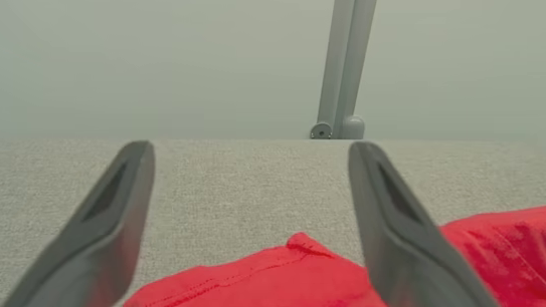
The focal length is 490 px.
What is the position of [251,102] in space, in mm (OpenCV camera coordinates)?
(-36, -83, 795)

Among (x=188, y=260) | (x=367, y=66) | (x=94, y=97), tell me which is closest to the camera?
(x=188, y=260)

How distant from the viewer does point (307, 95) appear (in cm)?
80.5

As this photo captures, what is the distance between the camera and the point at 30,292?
0.068m

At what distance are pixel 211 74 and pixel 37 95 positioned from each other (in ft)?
0.892

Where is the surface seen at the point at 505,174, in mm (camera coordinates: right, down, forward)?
(221, 19, 486)

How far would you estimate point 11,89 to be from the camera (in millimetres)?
716

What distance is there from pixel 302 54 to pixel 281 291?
52.7 centimetres

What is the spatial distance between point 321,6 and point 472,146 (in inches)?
12.59

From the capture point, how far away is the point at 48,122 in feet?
2.474

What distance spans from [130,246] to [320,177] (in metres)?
0.367

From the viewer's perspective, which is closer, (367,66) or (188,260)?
(188,260)

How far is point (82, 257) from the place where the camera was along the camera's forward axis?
0.243 ft

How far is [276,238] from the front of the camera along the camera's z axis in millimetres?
362

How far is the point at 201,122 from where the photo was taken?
2.617 feet

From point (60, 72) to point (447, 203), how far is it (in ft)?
1.889

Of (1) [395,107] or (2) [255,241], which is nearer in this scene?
(2) [255,241]

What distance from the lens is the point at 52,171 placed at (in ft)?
1.369

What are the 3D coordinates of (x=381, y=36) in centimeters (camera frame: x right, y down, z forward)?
(17.1, -18.7, 78.7)

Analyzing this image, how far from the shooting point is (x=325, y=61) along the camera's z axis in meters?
0.780

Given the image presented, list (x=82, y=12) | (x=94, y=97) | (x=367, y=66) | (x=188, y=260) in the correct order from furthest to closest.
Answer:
1. (x=367, y=66)
2. (x=94, y=97)
3. (x=82, y=12)
4. (x=188, y=260)

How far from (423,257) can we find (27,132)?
79.7cm

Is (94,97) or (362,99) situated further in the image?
(362,99)
